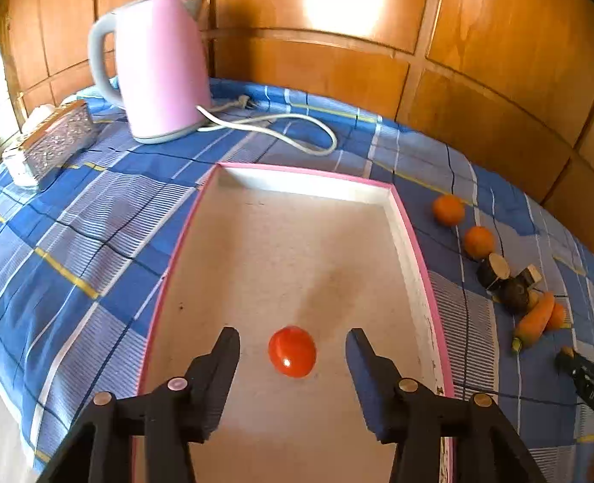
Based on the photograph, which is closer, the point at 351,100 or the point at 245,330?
the point at 245,330

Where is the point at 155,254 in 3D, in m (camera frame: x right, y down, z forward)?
(-0.126, 0.010, 0.210)

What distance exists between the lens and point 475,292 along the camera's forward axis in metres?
0.228

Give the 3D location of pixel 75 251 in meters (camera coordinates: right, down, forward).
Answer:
(-0.228, 0.005, 0.201)

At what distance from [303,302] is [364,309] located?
0.049 meters

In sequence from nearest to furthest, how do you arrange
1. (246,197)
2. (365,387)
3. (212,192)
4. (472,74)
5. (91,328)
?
(365,387)
(91,328)
(212,192)
(246,197)
(472,74)

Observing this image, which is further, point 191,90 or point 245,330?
point 191,90

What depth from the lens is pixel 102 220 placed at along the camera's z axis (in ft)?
0.759

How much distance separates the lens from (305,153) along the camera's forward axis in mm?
340

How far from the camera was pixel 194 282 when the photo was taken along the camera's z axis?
189 millimetres

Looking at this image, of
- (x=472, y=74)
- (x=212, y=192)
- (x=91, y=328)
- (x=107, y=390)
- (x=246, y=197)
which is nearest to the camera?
(x=107, y=390)

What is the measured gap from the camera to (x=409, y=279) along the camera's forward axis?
0.689ft

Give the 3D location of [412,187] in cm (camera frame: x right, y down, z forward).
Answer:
(15.6, -7.5, 32.6)

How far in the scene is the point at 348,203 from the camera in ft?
0.901

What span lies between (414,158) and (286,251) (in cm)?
27.7

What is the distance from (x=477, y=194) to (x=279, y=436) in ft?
1.337

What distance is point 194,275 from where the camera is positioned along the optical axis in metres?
0.192

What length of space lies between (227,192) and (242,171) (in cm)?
2.7

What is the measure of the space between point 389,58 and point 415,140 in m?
0.156

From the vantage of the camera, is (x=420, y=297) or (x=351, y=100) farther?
(x=351, y=100)

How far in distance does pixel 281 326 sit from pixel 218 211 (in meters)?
0.125

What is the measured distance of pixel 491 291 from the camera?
0.231m

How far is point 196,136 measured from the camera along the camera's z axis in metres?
0.359
